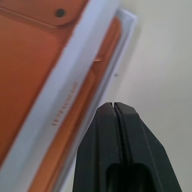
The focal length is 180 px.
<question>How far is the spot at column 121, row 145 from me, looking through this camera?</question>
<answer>0.067 metres</answer>
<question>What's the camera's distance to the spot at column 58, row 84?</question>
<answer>0.097 metres</answer>
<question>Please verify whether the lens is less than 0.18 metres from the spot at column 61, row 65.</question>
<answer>yes</answer>
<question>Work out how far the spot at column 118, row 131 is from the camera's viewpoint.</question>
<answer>0.072 metres</answer>
